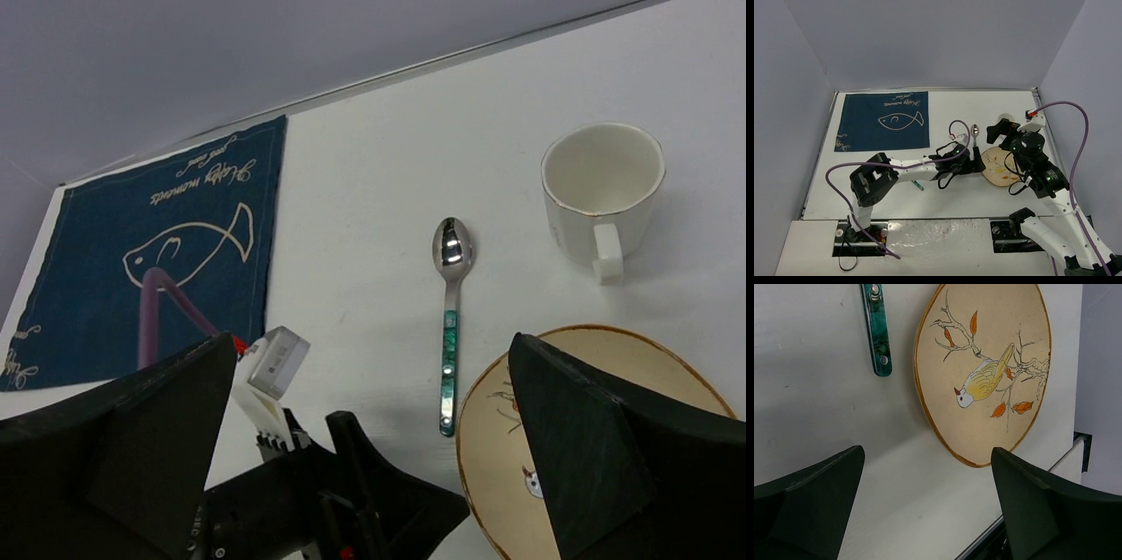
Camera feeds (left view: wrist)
Query: Is the cup near column 601, row 187 located on the left relative to the gripper in this image? Write 1 for yes and 0 for no.
Result: 0
Query: the depth at the cup near column 601, row 187? Give it in centimetres. Roughly is fine.
Result: 38
